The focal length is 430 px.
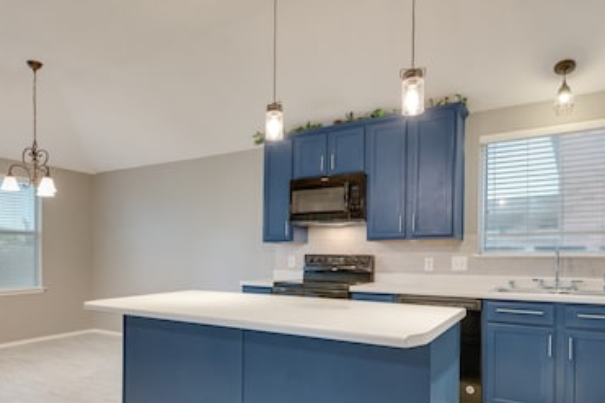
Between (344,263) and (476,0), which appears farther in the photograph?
(344,263)

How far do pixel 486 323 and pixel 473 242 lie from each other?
87 centimetres

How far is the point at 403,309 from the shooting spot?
2326 millimetres

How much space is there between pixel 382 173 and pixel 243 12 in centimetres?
175

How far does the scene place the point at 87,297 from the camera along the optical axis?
6145 mm

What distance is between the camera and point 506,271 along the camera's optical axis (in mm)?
3680

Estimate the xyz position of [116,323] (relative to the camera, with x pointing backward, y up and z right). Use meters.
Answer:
(-5.82, -1.74, -2.63)

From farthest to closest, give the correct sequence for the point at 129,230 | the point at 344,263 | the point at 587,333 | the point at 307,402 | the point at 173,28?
1. the point at 129,230
2. the point at 344,263
3. the point at 173,28
4. the point at 587,333
5. the point at 307,402

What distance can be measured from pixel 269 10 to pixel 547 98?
2.31 metres

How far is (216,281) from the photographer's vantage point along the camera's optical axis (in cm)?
515

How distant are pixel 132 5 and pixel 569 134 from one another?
3498mm

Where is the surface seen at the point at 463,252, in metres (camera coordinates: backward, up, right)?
(-3.84, -0.46, 1.40)

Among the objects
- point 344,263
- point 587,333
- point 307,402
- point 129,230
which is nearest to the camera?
point 307,402

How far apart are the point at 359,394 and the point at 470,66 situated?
2.82 m

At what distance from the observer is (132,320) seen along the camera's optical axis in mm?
2471

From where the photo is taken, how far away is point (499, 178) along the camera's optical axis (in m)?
3.87

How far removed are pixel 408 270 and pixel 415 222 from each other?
507 millimetres

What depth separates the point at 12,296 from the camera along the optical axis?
516 cm

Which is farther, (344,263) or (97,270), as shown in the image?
(97,270)

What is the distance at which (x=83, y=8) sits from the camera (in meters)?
3.26

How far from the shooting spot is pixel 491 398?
3.10m

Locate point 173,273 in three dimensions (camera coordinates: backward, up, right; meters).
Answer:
(-5.51, -0.96, -1.70)

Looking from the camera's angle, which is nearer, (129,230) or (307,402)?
(307,402)
